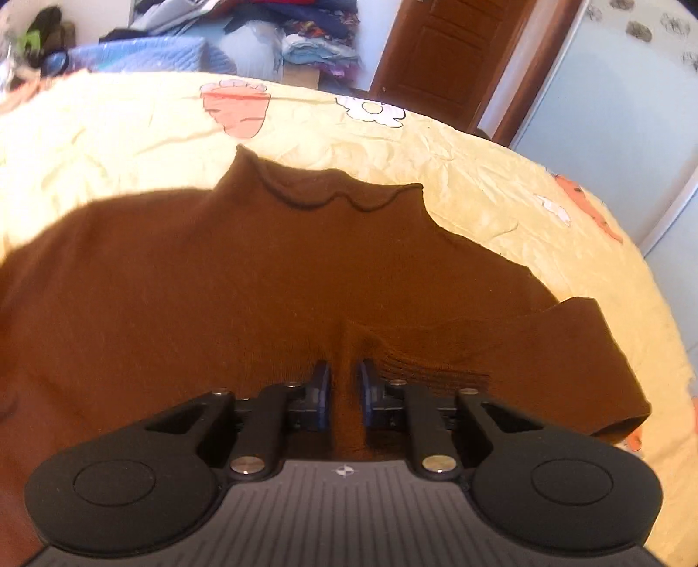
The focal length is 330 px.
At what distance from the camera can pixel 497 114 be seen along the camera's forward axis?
1945 mm

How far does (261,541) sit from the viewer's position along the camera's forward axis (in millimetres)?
41

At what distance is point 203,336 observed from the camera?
0.152 metres

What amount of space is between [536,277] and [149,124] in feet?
1.329

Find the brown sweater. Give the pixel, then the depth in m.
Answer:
[174, 283], 0.164 m

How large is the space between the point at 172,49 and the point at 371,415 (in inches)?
30.36

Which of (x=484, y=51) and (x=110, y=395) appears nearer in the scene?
(x=110, y=395)

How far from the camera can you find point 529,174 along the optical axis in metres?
0.435

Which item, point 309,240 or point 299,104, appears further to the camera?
point 299,104

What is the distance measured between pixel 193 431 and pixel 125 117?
354 mm

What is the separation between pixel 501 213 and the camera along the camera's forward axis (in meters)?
0.316

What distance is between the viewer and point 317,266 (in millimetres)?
201

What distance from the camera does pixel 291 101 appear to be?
362 millimetres

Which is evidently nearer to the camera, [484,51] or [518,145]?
[518,145]

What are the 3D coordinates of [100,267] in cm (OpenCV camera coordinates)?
(-14.3, -1.4, 15.4)

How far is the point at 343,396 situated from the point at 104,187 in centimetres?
22.9

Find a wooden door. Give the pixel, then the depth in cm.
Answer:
(440,57), 173.6 cm

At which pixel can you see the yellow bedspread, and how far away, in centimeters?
[502,183], 37.1 centimeters

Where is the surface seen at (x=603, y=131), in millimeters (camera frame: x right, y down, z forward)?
(836, -516, 707)

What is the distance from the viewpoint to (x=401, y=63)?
176.8 cm
